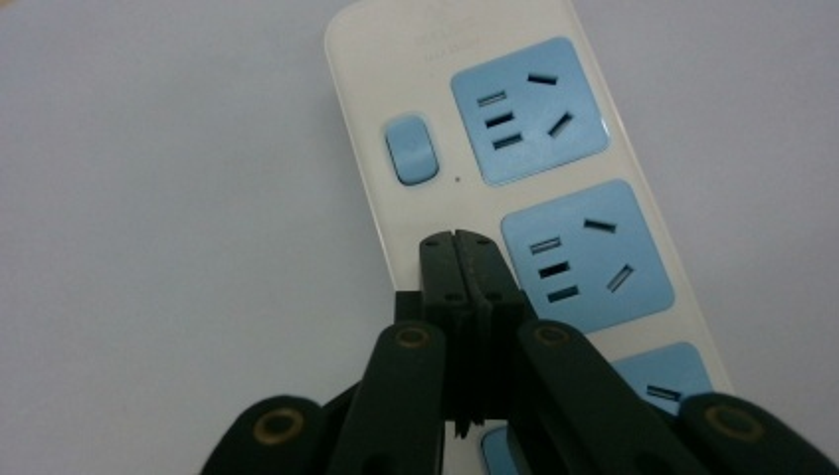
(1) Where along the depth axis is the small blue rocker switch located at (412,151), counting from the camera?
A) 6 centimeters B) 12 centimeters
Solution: B) 12 centimeters
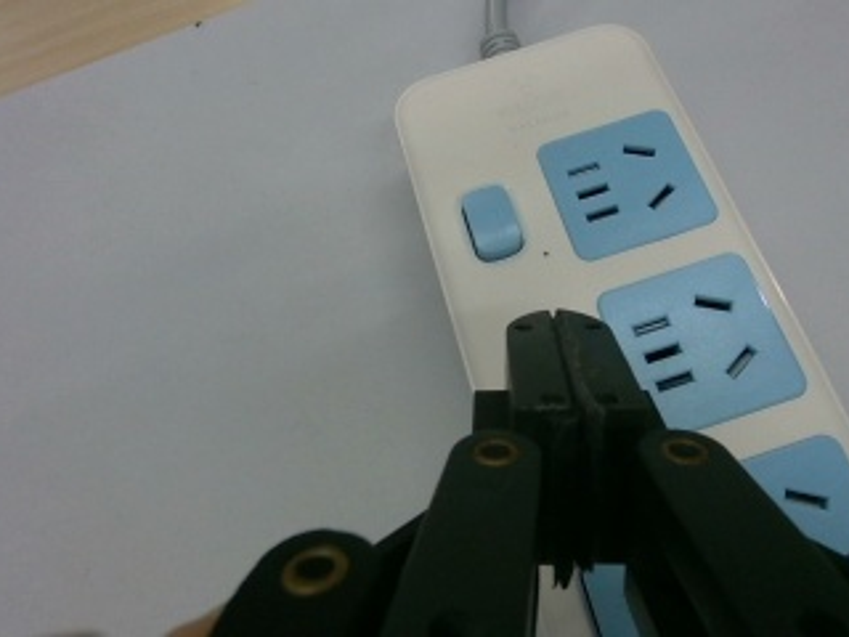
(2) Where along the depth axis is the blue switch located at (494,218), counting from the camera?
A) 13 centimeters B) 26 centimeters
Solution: A) 13 centimeters
